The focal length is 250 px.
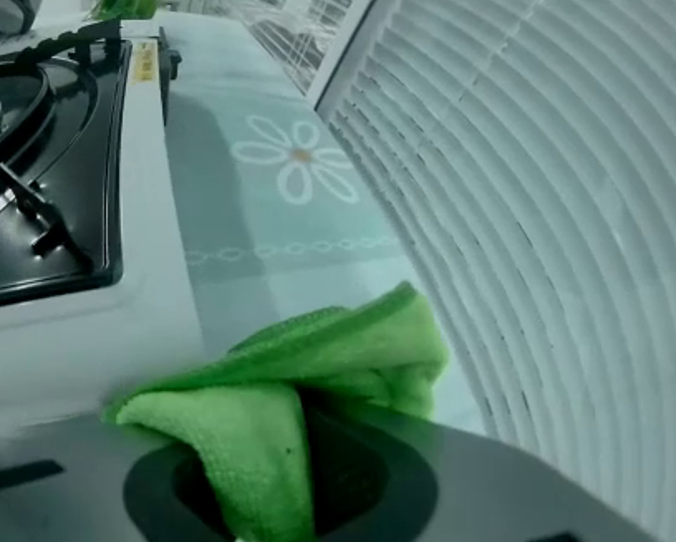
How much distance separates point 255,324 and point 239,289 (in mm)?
28

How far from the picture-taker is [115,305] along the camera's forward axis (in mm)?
56

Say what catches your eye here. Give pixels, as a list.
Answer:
- green microfibre cloth [305, 377]

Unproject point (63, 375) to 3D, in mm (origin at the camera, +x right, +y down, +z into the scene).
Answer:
(-76, 31, 42)

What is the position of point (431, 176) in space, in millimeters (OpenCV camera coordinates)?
(106, -103, 270)

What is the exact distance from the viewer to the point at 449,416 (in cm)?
21.4

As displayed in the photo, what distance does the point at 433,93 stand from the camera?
24.2 cm

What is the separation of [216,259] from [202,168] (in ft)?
0.31

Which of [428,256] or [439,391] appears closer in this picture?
[439,391]

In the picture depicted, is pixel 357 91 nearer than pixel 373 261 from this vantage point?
No

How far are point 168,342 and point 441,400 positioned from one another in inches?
9.24

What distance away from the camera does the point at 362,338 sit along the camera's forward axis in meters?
0.08

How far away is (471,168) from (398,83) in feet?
0.46

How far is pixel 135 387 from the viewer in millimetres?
56

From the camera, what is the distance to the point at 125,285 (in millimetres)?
60

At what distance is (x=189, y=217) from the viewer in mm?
170

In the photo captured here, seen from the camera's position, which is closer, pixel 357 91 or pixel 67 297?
pixel 67 297

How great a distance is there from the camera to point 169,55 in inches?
5.28
